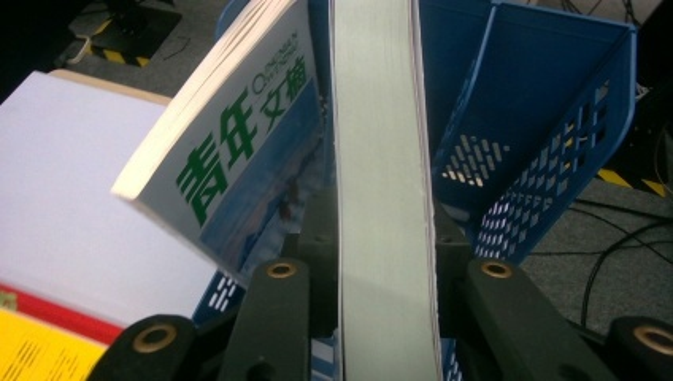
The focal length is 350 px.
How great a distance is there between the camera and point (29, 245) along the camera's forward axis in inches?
17.69

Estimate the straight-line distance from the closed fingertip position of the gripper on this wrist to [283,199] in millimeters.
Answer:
253

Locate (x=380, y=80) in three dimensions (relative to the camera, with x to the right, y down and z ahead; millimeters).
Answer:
(10, -25, 79)

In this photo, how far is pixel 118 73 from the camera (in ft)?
4.876

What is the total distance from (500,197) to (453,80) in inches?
6.15

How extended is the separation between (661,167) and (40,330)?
5.395ft

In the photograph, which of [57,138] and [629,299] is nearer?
[57,138]

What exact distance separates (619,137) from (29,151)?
0.698 m

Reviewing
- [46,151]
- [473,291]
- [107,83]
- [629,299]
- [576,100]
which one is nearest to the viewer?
[473,291]

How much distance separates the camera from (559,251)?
1.067m

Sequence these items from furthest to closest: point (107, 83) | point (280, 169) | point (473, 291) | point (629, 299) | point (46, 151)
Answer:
point (629, 299)
point (107, 83)
point (46, 151)
point (280, 169)
point (473, 291)

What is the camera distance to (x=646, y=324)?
0.192 ft

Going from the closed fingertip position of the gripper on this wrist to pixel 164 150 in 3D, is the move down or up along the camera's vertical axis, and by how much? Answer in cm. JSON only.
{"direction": "up", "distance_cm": 2.9}

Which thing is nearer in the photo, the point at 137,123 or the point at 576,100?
the point at 576,100

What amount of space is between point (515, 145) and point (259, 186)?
0.242 m

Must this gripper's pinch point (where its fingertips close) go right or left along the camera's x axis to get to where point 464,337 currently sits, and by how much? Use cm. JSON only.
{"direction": "right", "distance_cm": 1.9}

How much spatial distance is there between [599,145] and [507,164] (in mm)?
153

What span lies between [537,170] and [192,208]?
0.892 ft

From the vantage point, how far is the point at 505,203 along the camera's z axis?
35.2 centimetres

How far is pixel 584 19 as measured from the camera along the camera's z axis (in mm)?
216

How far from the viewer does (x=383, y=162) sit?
76 millimetres

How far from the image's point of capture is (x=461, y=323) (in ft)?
0.245

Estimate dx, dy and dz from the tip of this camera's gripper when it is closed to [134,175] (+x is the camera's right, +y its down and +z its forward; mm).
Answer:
(-116, -15, 70)

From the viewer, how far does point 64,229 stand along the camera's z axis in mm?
458

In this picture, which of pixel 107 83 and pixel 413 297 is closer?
pixel 413 297

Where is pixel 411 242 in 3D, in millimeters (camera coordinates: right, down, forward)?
(16, 11, 73)

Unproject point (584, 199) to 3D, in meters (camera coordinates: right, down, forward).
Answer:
(0.829, 0.028, 1.140)
